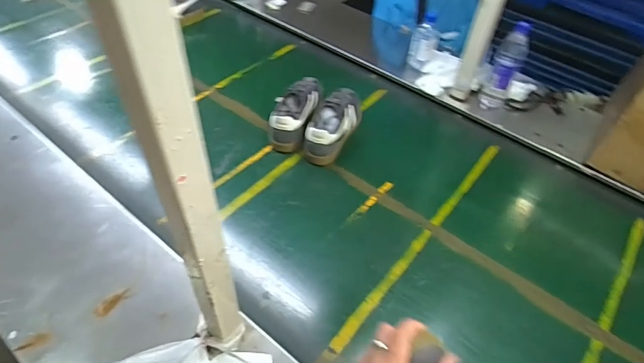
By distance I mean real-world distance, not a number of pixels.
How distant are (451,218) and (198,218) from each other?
1814 mm

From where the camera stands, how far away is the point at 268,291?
77.3 centimetres

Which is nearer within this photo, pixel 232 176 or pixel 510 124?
pixel 232 176

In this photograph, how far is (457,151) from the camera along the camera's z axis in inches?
51.25

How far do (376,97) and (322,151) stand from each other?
11.54 inches

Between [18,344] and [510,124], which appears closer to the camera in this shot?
[18,344]

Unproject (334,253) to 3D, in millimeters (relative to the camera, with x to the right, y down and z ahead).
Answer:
(26, 148, 870)

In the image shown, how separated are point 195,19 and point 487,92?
0.962 metres

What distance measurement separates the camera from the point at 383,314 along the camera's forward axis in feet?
2.511

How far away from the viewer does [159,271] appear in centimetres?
75.9

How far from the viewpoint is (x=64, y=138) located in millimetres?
991

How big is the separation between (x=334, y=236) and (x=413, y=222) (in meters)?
0.177

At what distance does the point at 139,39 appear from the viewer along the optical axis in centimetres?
27.3

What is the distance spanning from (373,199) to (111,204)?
550 mm

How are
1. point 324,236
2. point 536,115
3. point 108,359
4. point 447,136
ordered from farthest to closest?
point 447,136 → point 536,115 → point 324,236 → point 108,359

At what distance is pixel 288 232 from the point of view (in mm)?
872

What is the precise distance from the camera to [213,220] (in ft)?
1.491

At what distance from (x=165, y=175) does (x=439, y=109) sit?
41.63 inches

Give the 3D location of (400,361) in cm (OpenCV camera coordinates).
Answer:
(7.9, 18.0, 42.1)

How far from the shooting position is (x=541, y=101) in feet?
3.872

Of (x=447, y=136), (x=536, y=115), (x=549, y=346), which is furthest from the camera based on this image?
(x=447, y=136)

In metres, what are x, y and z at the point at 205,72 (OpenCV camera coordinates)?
(-0.461, -0.434, 1.654)

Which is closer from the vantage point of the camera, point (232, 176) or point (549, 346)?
point (549, 346)
